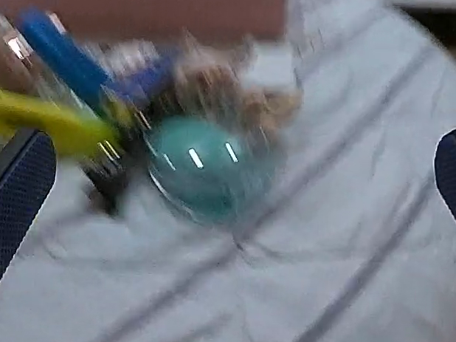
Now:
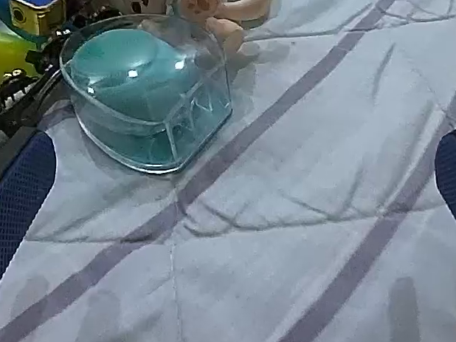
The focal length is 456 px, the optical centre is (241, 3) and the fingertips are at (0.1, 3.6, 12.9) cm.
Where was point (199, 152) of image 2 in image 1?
[249, 209]
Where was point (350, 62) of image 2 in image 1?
[355, 147]
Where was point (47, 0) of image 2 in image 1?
[135, 97]
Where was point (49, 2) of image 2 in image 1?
[137, 99]
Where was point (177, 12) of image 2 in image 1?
[232, 109]
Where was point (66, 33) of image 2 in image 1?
[149, 123]
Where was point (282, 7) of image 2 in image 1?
[305, 106]
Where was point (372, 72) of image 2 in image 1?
[370, 155]
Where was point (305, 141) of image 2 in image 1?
[323, 202]
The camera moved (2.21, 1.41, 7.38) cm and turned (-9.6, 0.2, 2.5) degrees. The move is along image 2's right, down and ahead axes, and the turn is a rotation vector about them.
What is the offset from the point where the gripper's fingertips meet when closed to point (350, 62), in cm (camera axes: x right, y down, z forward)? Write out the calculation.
Same point in image 1: (355, 147)
Lens distortion: too large to triangulate
Estimated depth ~ 19.3 cm
Right of the camera = (x - centre x) * depth / focal length = (350 - 241) * 19.3 / 456 = 4.6 cm
Down from the camera = (y - centre y) * depth / focal length = (62 - 3) * 19.3 / 456 = 2.5 cm
Offset = (right, down, depth) - fingertips = (4.6, 2.5, 19.3) - (0.1, 3.6, 12.9) = (4.5, -1.1, 6.4) cm
Between the fingers? no
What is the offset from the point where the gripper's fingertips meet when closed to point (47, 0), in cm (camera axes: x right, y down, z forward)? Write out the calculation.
Same point in image 1: (135, 97)
Lens distortion: too large to triangulate
Estimated depth ~ 17.9 cm
Right of the camera ~ -8.1 cm
Down from the camera ~ -0.1 cm
Offset = (right, down, depth) - fingertips = (-8.1, -0.1, 17.9) - (0.1, 3.6, 12.9) = (-8.2, -3.7, 5.0) cm
Between the fingers? no
